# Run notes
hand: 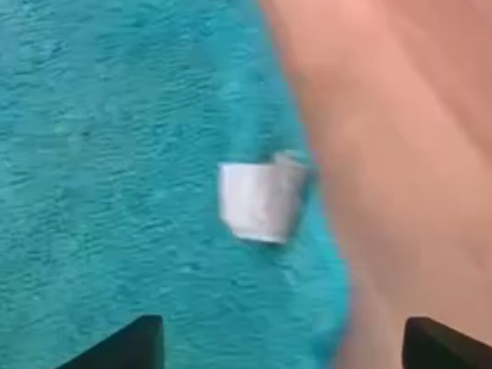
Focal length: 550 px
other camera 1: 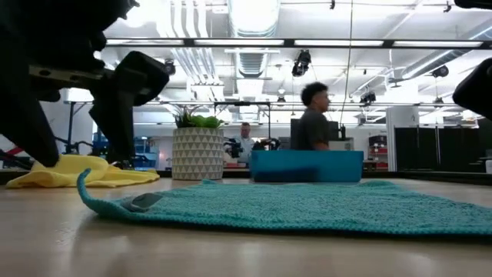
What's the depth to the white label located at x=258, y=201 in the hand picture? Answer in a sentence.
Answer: As far as I can tell, the white label located at x=258, y=201 in the hand picture is 0.154 meters from the camera.
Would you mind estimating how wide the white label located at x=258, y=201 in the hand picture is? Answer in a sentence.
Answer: The width across the white label located at x=258, y=201 in the hand picture works out to 0.023 meters.
